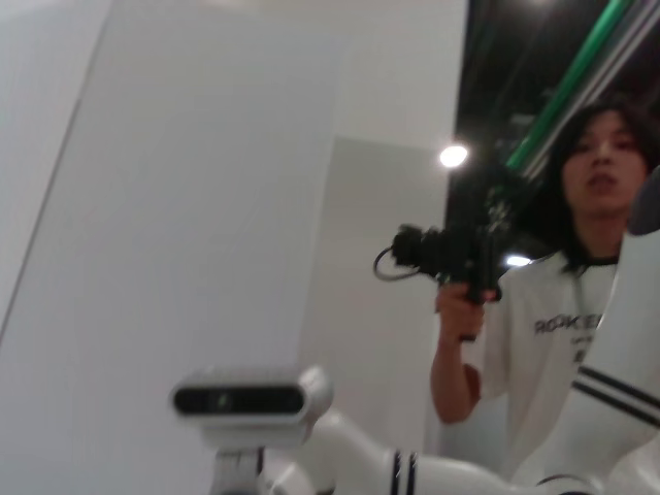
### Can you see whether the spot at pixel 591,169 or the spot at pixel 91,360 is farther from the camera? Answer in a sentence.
It would be the spot at pixel 591,169.

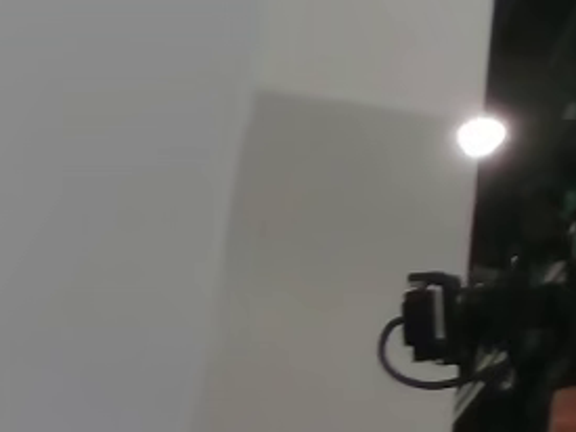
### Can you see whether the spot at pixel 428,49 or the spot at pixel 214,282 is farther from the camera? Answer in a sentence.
It would be the spot at pixel 428,49.

